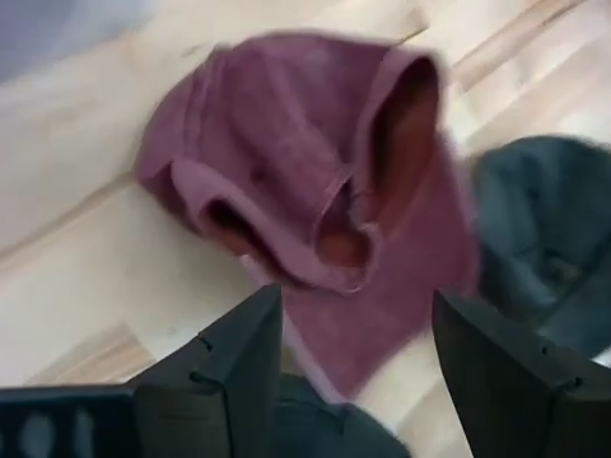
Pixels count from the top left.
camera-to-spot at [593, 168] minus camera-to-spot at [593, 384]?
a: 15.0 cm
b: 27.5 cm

b

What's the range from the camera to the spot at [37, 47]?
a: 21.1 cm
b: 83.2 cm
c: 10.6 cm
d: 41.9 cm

a

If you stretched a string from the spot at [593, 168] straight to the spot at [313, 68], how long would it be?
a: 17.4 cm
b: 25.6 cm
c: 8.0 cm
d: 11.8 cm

b

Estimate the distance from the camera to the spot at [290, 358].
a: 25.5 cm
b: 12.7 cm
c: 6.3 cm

a

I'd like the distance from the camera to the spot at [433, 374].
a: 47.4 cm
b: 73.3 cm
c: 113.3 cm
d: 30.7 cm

d

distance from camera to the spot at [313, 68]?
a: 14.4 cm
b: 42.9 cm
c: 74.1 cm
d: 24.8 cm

d

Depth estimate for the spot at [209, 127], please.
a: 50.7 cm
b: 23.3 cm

b

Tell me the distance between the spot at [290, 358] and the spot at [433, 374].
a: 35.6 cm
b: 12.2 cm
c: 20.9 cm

b

